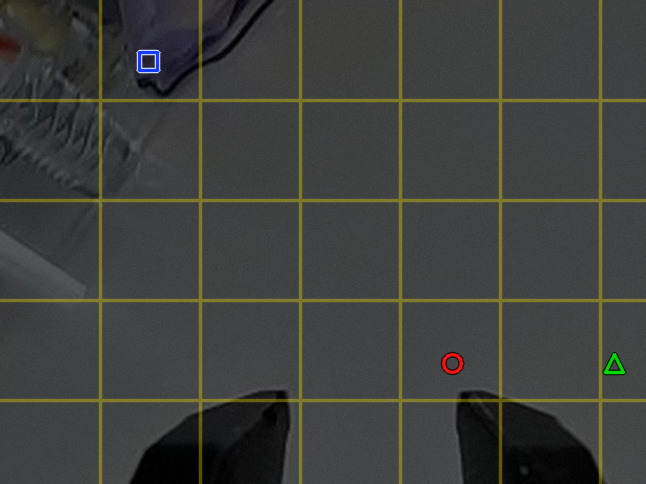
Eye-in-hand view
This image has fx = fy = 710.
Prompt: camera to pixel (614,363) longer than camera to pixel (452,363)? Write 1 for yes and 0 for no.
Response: 0

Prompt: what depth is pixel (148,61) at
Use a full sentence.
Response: From the lens, pixel (148,61) is about 70.3 centimeters away.

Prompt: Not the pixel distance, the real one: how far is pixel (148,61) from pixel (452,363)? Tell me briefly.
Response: Straight-line distance, pixel (148,61) to pixel (452,363): 55.3 centimeters.

